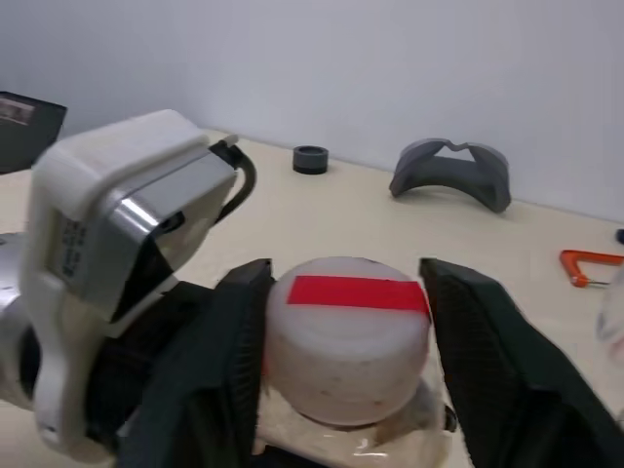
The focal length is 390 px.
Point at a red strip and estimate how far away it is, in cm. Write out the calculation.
Pixel: (373, 292)
Opposite edges: (291, 288), (425, 298)
Apparent size = √((425 − 291)² + (298 − 288)²) = 134 px
True size ≈ 3.2 cm
Distance = focal length × true size / apparent size = 390 × 3.2 / 134 = 9.3 cm
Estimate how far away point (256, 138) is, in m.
0.79
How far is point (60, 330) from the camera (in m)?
0.10
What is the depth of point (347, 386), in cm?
8.1
